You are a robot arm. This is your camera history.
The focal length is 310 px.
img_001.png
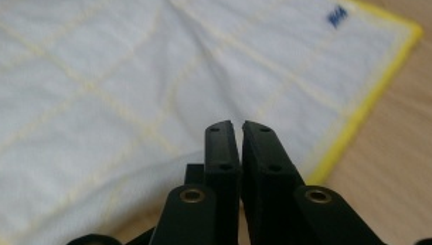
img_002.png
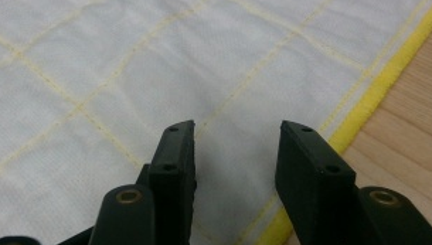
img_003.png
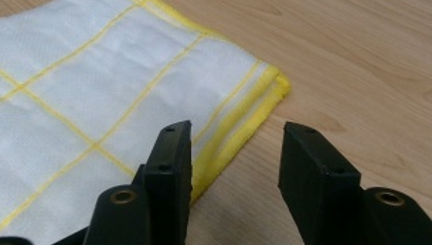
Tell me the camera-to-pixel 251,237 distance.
12.4 centimeters

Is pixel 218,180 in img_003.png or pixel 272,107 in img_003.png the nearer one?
pixel 218,180 in img_003.png

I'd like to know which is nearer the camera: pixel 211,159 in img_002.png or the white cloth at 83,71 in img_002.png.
pixel 211,159 in img_002.png

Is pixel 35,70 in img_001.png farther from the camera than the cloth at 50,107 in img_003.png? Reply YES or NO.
YES

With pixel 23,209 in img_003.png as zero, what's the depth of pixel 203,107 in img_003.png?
3.7 centimeters

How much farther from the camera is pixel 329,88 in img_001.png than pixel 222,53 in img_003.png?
2.6 centimeters

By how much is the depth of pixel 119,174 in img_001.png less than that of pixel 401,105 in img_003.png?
2.8 centimeters

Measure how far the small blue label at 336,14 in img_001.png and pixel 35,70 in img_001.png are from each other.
20.5 centimeters

